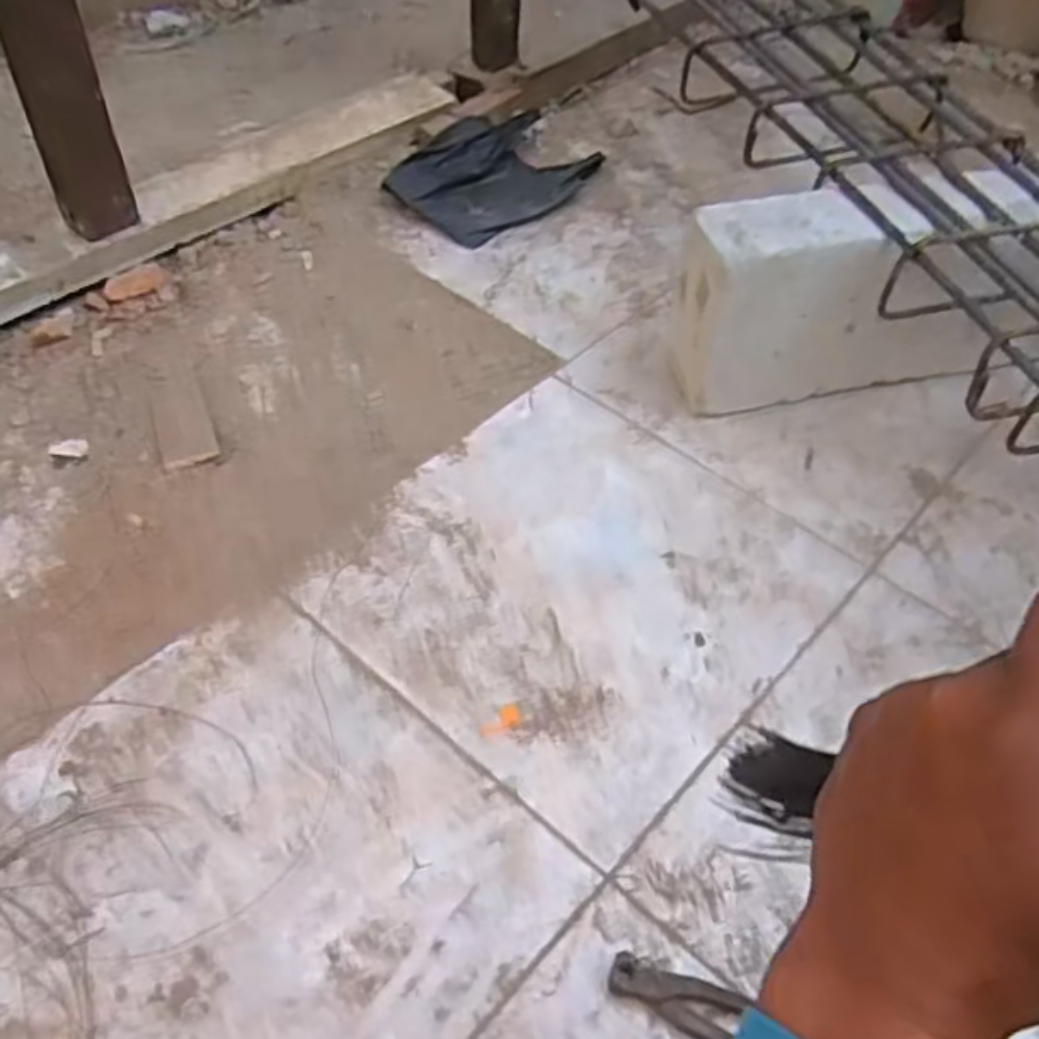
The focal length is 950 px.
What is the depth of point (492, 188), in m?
1.28
